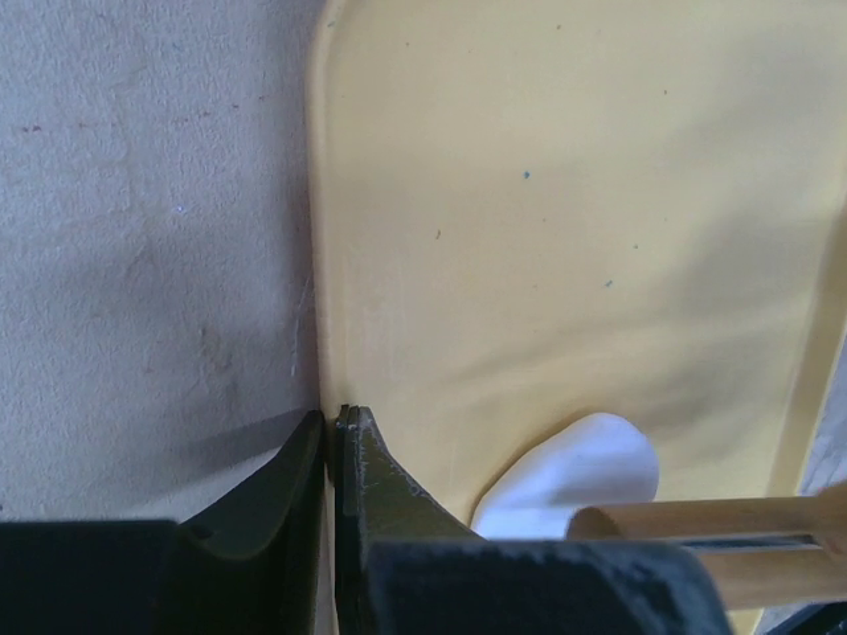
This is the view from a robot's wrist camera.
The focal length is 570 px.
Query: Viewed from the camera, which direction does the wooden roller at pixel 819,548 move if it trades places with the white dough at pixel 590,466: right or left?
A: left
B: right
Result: A
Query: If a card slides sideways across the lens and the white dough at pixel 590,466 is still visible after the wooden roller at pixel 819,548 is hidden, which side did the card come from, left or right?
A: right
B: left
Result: A
